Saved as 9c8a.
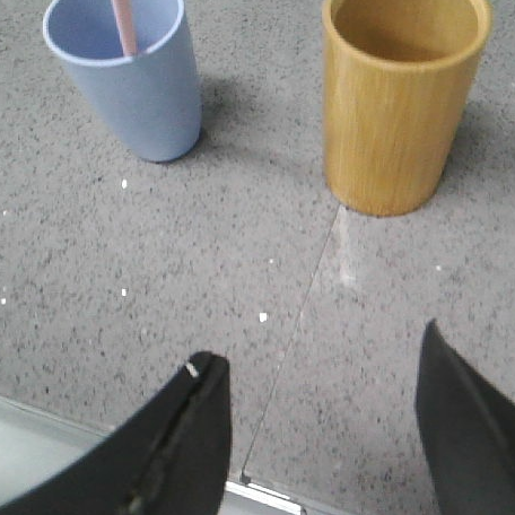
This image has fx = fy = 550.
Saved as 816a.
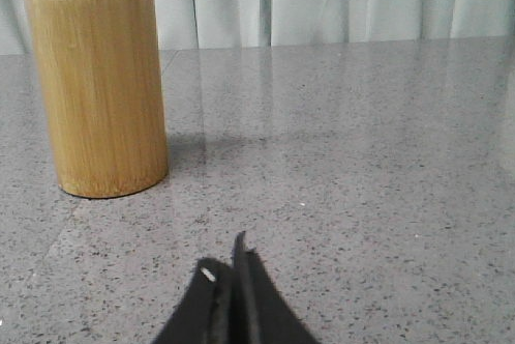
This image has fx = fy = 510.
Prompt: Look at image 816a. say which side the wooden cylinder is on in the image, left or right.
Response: left

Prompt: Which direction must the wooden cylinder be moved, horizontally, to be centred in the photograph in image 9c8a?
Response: left

